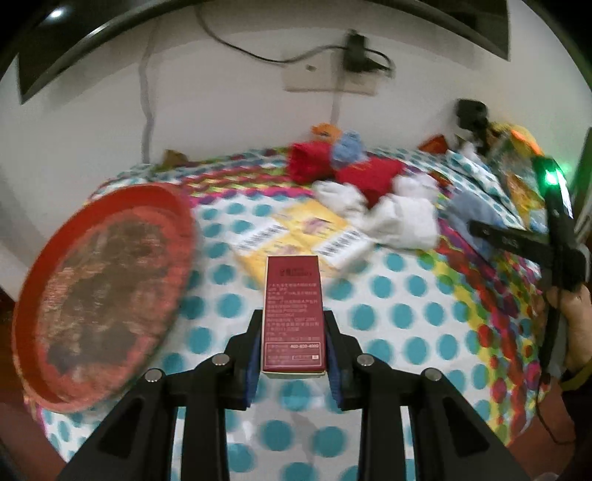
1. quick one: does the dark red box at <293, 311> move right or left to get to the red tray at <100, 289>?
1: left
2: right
1
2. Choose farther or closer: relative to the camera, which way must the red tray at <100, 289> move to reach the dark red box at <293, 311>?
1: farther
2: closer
2
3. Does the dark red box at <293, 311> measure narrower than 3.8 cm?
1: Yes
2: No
1
